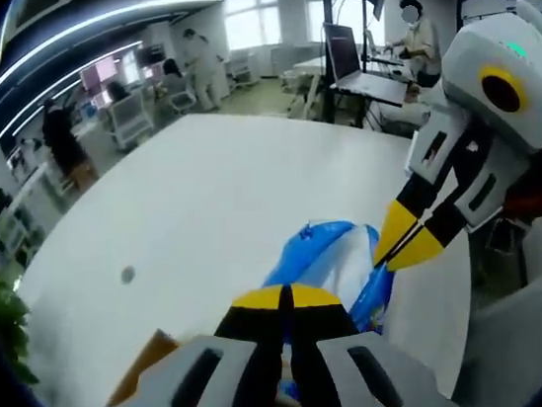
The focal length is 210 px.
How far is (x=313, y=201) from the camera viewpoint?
413 millimetres

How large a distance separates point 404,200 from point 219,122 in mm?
814

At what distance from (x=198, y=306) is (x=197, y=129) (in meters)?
0.70

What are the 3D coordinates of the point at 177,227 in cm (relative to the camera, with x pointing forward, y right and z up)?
(41.4, -20.1, -5.3)

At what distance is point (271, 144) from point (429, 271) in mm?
515

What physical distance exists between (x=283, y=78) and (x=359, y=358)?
2582 mm

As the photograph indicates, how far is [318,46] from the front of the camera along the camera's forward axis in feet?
11.01

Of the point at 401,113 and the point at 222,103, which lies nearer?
the point at 401,113

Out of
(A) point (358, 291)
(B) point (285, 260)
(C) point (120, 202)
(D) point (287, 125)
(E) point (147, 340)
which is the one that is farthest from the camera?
(D) point (287, 125)

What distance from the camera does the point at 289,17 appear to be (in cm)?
311.5

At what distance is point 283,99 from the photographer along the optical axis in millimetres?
3130

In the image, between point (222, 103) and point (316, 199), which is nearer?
point (316, 199)

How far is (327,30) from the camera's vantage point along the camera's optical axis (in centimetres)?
50.9

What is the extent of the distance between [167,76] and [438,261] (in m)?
3.41

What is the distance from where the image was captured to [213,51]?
8.928ft

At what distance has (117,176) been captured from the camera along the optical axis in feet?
2.09

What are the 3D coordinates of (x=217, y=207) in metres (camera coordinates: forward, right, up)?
(0.439, -0.115, -0.010)

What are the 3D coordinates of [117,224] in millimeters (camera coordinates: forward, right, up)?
(449, -413, -62)

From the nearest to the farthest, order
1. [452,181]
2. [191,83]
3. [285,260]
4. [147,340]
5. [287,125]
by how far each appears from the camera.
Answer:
[285,260], [147,340], [452,181], [287,125], [191,83]

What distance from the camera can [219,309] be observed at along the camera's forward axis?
0.925 feet

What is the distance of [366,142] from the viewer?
0.54 metres

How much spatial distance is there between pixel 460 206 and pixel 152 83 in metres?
3.79

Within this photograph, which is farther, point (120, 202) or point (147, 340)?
point (120, 202)
